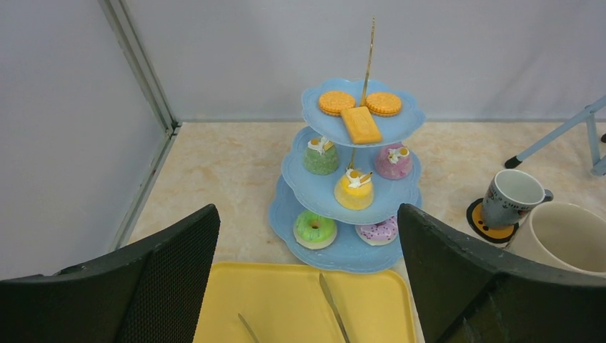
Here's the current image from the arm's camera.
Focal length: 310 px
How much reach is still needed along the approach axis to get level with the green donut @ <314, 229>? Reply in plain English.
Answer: For the fingertips to be even with the green donut @ <314, 229>, the arm must advance 161 millimeters.
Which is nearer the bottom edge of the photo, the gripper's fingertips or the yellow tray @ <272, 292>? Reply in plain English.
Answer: The yellow tray @ <272, 292> is closer to the bottom edge than the gripper's fingertips.
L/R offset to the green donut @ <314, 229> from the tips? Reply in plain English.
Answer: The off-center distance of the green donut @ <314, 229> from the gripper centerline is 10 millimeters right.
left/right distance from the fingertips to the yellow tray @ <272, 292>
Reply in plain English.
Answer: Centering the tool tip on the yellow tray @ <272, 292> calls for a sideways translation of 51 millimeters left.
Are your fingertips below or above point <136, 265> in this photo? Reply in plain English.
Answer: In the photo, the fingertips are above point <136, 265>.
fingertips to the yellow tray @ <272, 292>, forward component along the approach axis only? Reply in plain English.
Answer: The axial distance from the jaws to the yellow tray @ <272, 292> is 73 millimeters.
